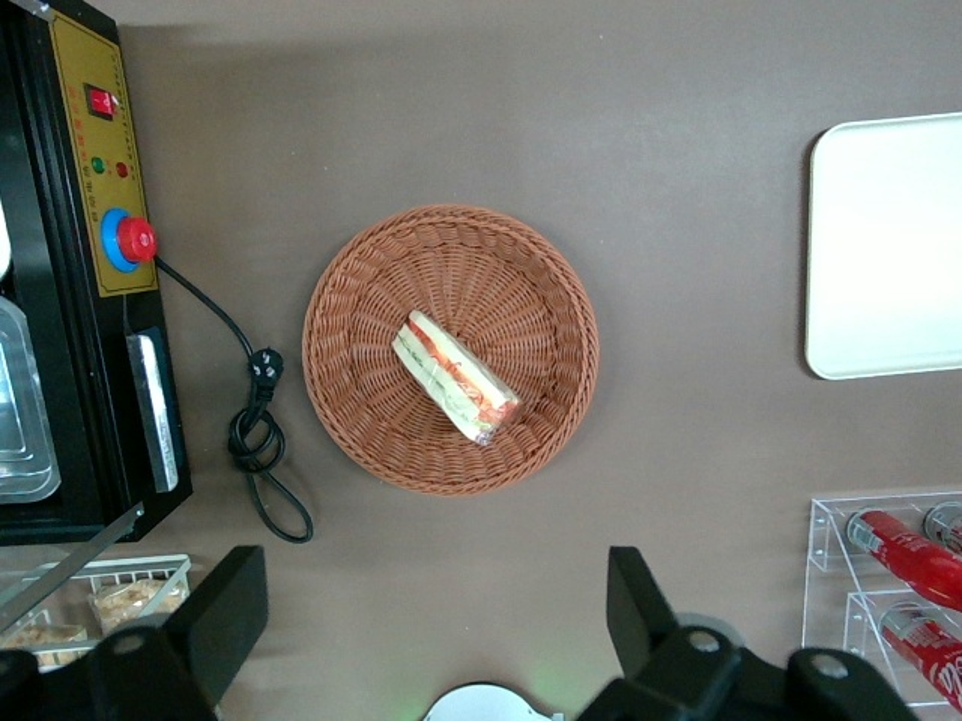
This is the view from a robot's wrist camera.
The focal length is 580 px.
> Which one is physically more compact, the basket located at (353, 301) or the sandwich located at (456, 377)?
sandwich
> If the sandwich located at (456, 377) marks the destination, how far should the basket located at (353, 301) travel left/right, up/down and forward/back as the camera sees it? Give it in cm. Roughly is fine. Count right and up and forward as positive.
[11, -8, -6]
